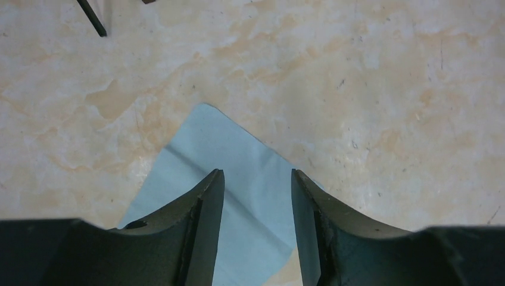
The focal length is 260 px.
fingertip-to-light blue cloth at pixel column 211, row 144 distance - 2.9 in.
